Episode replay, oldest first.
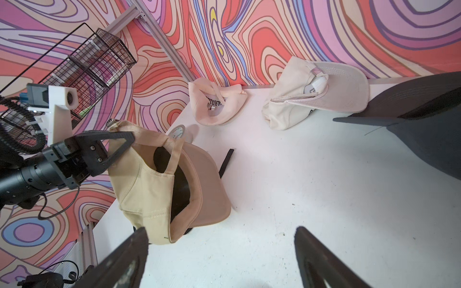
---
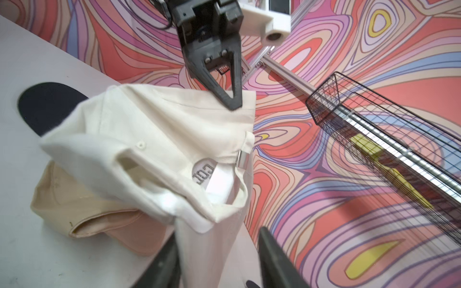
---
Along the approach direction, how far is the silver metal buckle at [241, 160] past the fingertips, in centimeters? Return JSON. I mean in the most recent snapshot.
{"result_cm": 10.7}
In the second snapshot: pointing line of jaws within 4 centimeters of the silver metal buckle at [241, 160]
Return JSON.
{"result": true}
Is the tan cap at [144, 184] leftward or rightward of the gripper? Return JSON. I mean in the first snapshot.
{"result": "left"}
